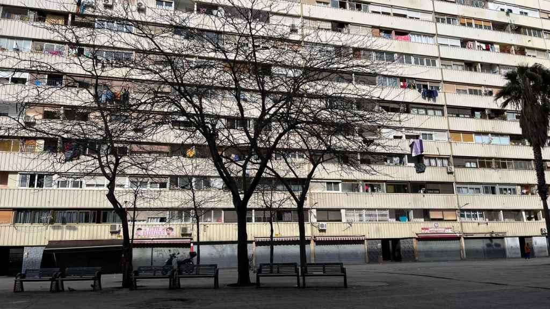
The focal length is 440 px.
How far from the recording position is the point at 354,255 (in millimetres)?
34938

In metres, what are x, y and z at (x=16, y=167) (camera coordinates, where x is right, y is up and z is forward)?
(-16.98, -0.86, 28.83)

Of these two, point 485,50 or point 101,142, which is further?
point 485,50

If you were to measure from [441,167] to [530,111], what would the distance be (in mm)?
11450

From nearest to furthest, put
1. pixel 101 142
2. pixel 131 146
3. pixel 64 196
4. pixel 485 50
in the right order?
pixel 101 142
pixel 131 146
pixel 64 196
pixel 485 50

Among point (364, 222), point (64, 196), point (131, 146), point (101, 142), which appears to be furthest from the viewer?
point (364, 222)

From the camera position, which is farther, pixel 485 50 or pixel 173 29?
pixel 485 50

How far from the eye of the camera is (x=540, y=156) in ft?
91.4

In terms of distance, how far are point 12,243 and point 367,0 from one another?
34.3 metres

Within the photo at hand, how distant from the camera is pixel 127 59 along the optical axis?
12.0 meters

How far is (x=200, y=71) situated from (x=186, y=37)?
41.4 inches

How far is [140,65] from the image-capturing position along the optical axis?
40.0ft

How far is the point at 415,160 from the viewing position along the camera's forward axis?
3794 cm

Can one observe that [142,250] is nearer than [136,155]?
No

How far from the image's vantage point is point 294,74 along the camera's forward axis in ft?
43.2

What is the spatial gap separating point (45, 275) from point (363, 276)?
11.4 m

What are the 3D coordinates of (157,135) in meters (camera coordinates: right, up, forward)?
(-8.44, 1.37, 31.45)

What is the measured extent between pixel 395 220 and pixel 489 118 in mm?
14760

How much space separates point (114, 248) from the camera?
1148 inches

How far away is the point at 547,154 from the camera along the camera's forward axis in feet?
138

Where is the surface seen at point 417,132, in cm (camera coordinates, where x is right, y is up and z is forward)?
(1239, 194, 3816)

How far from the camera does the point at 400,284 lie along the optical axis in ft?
43.5

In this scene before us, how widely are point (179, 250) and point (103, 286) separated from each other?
16.4 meters
